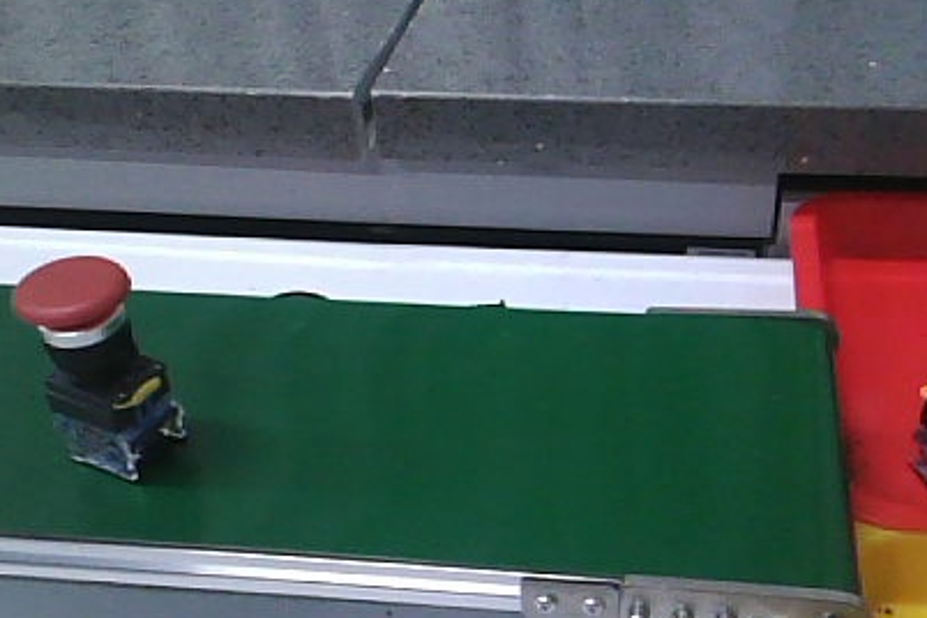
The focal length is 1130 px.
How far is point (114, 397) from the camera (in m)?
0.393
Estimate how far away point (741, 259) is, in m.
0.637
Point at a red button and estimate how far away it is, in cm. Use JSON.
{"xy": [68, 296], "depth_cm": 38.2}
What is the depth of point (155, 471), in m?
0.421
